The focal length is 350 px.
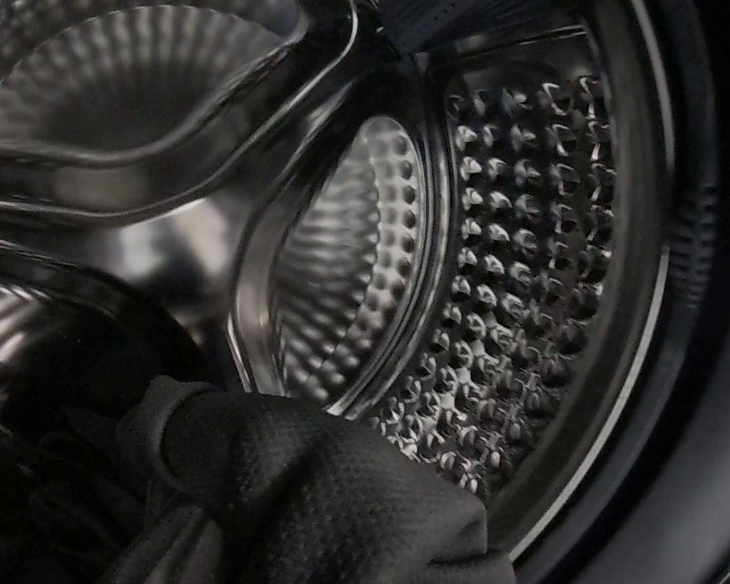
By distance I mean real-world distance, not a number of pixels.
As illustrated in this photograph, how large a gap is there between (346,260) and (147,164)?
0.182 m

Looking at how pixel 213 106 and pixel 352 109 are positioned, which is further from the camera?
pixel 352 109

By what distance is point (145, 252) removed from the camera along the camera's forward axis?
195 mm

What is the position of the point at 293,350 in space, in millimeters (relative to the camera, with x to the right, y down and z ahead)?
(-61, 52, 301)

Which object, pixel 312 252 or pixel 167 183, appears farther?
pixel 312 252

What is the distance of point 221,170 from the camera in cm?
20.7

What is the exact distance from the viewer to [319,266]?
297 mm

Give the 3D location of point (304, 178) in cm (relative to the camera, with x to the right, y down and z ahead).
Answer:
(-4.1, -8.2, 24.7)

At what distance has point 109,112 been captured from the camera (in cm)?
17.0

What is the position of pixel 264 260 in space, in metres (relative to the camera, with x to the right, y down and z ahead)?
(-0.071, -0.023, 0.245)

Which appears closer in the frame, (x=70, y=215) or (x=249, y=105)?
(x=70, y=215)

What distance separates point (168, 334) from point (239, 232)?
89 mm

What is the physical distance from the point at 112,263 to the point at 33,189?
0.074m

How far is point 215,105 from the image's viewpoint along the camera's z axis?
7.74 inches

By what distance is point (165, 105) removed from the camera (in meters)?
0.187

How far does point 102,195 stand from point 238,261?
0.102 metres

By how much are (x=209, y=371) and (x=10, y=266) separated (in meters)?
0.164

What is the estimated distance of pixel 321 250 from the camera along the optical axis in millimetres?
292

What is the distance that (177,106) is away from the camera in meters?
0.190

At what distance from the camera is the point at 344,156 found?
271 millimetres

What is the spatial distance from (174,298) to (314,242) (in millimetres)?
122
